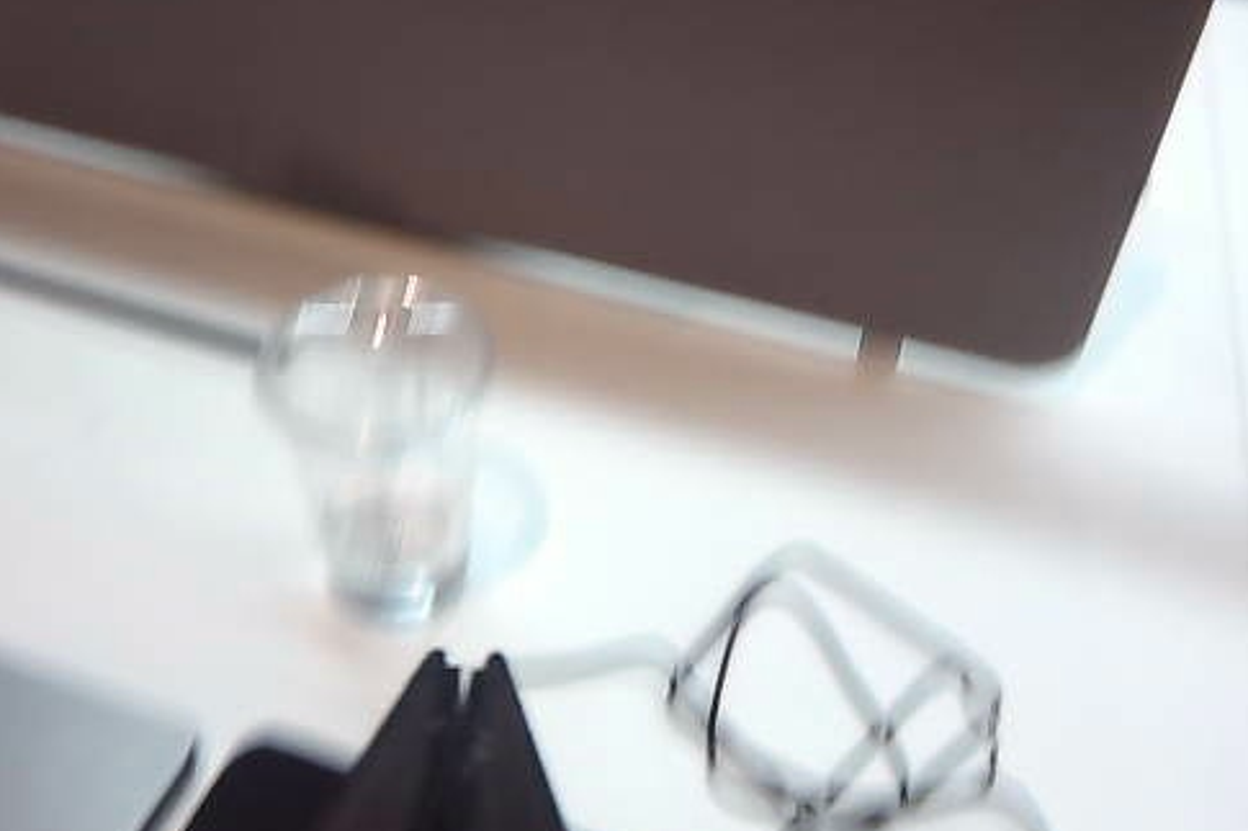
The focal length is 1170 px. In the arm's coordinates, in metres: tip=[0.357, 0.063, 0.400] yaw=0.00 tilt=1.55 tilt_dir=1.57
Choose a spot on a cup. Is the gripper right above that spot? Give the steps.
Cup: at (374, 369)
Spot straight below the gripper: below the picture
Offset right in the picture ~ -0.069 m
Offset up in the picture ~ 0.304 m
Picture right, in the arm's axes = (cos(yaw), sin(yaw)) = (cos(0.00), sin(0.00)) = (1.000, 0.000)
Picture up, in the arm's axes = (-sin(yaw), cos(yaw)) = (0.000, 1.000)
Move = offset right * picture right + offset up * picture up = -0.069 * (1.000, 0.000) + 0.304 * (0.000, 1.000) = (-0.069, 0.304) m
Goal = tip + move = (0.357, 0.063) + (-0.069, 0.304) = (0.288, 0.367) m
Distance to move = sqrt((-0.069)**2 + 0.304**2) = 0.312 m
Lined up (within 0.02 m)? 0.312 >= 0.02, so no
